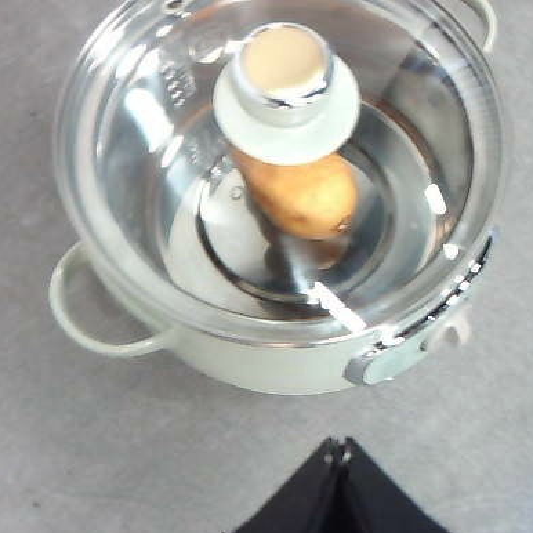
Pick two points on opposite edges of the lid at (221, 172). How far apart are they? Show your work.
Physical span ≈ 23.4 cm
Endpoints: (57, 172), (500, 172)
Span in pixels = 500 − 57 = 443 px
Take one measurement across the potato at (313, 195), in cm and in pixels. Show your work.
Physical span ≈ 6.5 cm
Endpoints: (250, 193), (356, 197)
Span in pixels = √((356 − 250)² + (197 − 193)²) = 106 px
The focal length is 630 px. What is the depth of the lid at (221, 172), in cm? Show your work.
Depth = focal length × physical span / span in pixels = 630 × 23.4 / 443 = 33.3 cm
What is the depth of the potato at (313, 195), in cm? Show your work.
Depth = focal length × physical span / span in pixels = 630 × 6.5 / 106 = 38.6 cm
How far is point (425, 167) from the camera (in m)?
0.434
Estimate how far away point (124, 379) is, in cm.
44.2
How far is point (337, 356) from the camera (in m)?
0.334
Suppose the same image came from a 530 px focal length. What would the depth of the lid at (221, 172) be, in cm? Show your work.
Depth = focal length × physical span / span in pixels = 530 × 23.4 / 443 = 28.0 cm
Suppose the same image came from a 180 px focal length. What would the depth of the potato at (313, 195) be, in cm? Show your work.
Depth = focal length × physical span / span in pixels = 180 × 6.5 / 106 = 11.0 cm
